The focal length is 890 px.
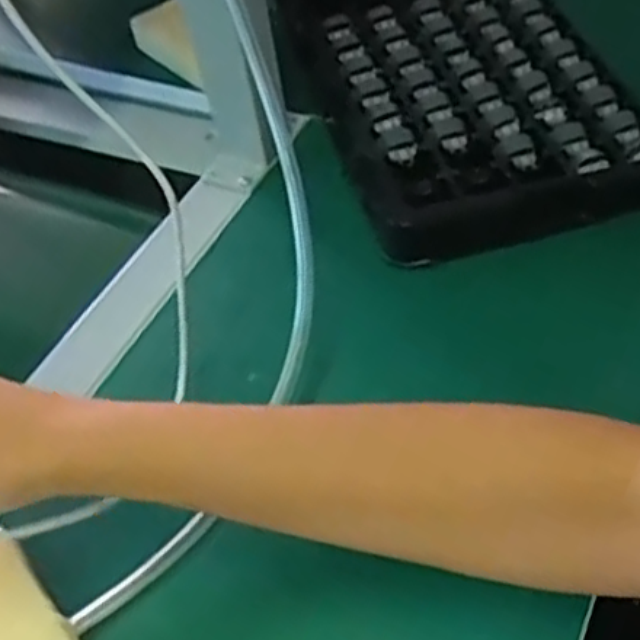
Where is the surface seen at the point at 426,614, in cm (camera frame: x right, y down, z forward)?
(4.9, 13.6, 40.2)

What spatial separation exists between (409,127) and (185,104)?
7.77 inches

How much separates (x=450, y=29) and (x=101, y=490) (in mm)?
473

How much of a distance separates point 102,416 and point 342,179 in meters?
0.284

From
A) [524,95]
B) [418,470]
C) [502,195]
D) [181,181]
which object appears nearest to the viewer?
[418,470]

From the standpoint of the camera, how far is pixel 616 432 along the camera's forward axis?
1.188ft

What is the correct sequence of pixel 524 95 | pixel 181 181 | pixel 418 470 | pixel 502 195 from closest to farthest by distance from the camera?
pixel 418 470, pixel 502 195, pixel 524 95, pixel 181 181

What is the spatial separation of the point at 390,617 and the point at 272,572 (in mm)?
60

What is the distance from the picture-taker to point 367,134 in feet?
2.026

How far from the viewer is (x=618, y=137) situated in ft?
1.939

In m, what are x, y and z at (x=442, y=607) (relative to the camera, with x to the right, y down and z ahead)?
(0.056, 0.132, 0.400)

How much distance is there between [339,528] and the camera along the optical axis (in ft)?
1.237

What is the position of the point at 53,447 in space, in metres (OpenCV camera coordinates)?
(-0.106, 0.051, 0.369)

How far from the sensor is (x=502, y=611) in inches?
15.41

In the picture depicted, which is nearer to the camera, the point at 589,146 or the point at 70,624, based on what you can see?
the point at 70,624

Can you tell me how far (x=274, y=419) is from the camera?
375 mm

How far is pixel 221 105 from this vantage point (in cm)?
62.0

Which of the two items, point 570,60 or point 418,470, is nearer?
point 418,470

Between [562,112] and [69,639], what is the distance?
44.3cm

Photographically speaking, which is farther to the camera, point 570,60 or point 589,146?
point 570,60

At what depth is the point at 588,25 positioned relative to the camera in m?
0.828

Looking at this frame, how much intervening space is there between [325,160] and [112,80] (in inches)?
8.54

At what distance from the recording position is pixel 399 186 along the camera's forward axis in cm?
57.4
